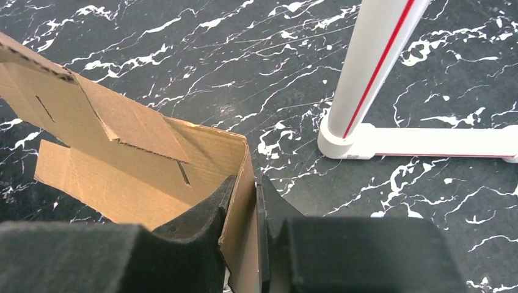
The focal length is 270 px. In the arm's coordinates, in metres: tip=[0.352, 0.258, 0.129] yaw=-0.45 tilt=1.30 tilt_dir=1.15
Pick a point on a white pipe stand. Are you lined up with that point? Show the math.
White pipe stand: pixel (351, 140)
Spot straight below the gripper: (245, 180)
Offset right in the picture ≈ 0.079 m
Offset up in the picture ≈ 0.049 m
Picture right, in the arm's axes = (cos(yaw), sin(yaw)) = (cos(-0.45), sin(-0.45)) = (0.900, -0.435)
Picture up, in the arm's axes = (-sin(yaw), cos(yaw)) = (0.435, 0.900)
Move = offset right × picture right + offset up × picture up = 0.079 × (0.900, -0.435) + 0.049 × (0.435, 0.900) = (0.092, 0.010) m
New position = tip + move = (0.352, 0.258) + (0.092, 0.010) = (0.444, 0.268) m
Length of the move = √(0.092² + 0.010²) = 0.093 m
Lined up (within 0.02 m)? 0.093 ≥ 0.02, so no
